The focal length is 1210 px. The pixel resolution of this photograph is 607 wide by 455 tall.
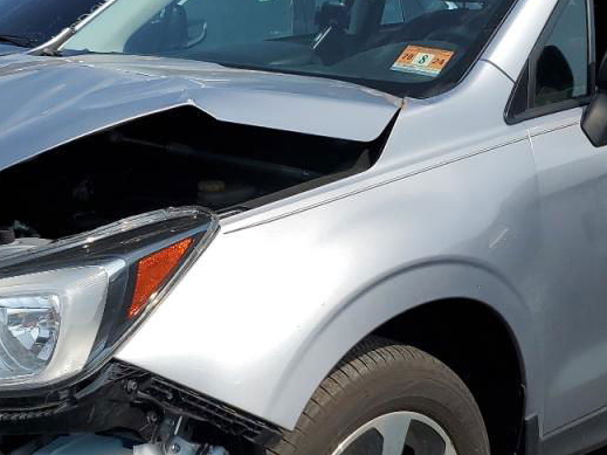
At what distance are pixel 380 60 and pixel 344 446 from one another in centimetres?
106

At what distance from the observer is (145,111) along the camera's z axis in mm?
2497

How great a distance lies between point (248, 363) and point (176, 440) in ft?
0.63

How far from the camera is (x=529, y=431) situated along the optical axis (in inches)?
115

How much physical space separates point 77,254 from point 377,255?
613mm

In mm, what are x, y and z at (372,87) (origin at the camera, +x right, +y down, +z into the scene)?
(165, -335, 2907)

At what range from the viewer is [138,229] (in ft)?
7.59

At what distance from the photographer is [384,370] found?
8.16 ft

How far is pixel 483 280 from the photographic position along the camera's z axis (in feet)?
8.84

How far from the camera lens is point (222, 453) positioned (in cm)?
224

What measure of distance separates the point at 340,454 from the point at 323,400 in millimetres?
152

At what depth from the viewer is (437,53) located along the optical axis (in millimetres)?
2962

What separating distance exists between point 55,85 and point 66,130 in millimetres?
356

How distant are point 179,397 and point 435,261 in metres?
0.71

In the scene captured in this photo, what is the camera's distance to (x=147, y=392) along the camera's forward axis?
212 centimetres

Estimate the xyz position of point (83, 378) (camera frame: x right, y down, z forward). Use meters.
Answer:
(-0.38, 0.26, 2.08)

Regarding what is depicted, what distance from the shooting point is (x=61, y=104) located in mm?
2630

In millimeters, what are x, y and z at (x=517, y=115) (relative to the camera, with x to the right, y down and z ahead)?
(508, -266, 2885)
